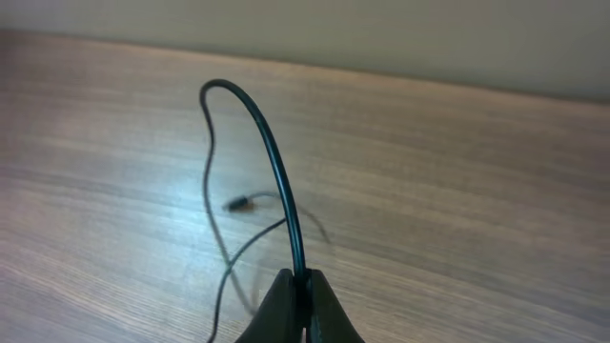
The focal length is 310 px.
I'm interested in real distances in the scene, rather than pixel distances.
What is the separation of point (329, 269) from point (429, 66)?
0.277 m

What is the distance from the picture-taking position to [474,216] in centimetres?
32.6

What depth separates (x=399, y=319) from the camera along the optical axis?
0.302 metres

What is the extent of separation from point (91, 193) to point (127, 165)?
0.197 feet

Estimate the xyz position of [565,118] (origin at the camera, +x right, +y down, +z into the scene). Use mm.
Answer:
(300, -59, 347)

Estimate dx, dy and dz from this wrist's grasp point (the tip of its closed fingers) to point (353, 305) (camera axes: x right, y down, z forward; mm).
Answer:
(52, 102, 219)

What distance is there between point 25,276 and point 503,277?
0.558m

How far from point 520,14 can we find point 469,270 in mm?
255

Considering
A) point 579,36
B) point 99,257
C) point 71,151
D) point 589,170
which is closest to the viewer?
point 579,36

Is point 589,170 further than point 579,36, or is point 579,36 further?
point 589,170

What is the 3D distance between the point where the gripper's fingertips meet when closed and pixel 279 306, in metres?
0.027

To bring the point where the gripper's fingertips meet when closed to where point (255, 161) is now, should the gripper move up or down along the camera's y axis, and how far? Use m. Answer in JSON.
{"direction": "up", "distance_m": 0.047}

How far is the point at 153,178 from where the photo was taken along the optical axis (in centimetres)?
41.1

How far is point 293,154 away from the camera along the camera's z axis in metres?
0.389

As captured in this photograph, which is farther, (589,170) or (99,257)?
(99,257)

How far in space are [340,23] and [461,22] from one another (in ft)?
0.431

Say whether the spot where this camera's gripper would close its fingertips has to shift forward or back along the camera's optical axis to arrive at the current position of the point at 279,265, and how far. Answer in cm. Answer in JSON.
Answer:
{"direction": "forward", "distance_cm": 24.6}

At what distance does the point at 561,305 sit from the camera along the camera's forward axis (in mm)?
284

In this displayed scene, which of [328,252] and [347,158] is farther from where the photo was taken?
[347,158]

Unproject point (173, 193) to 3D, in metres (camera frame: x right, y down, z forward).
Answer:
(-0.165, 0.030, 0.397)

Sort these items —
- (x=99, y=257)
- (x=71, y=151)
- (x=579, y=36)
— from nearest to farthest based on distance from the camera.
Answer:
(x=579, y=36) → (x=99, y=257) → (x=71, y=151)

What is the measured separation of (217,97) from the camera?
17.48 inches

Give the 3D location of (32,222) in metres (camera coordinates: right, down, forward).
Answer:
(-0.368, 0.071, 0.418)

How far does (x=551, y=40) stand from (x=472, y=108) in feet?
0.313

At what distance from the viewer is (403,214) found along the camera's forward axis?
339 millimetres

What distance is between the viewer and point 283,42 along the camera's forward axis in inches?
16.77

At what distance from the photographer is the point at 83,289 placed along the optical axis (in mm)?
369
